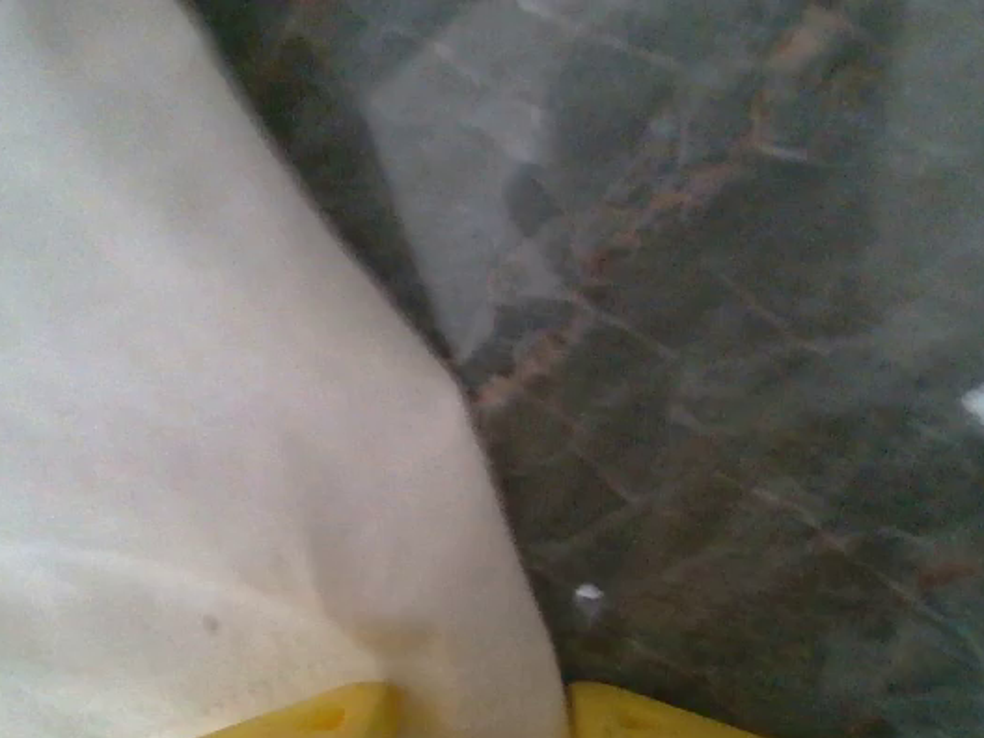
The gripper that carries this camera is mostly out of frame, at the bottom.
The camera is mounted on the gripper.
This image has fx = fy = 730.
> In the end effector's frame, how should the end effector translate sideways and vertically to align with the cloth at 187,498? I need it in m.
Left 0.036 m and up 0.028 m.
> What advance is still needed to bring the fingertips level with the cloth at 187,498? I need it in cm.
About 0.8 cm.
